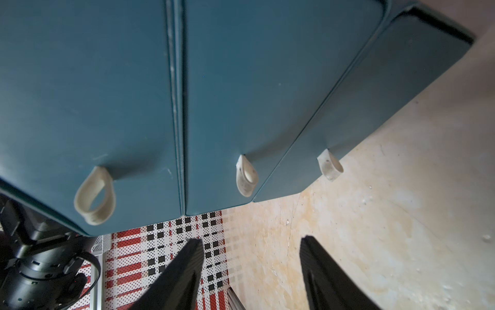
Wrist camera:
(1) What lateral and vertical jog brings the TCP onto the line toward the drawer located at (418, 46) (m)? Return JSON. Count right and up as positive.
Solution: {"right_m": 0.072, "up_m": 0.093}
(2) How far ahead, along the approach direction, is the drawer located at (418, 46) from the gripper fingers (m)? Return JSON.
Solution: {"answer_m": 0.023}
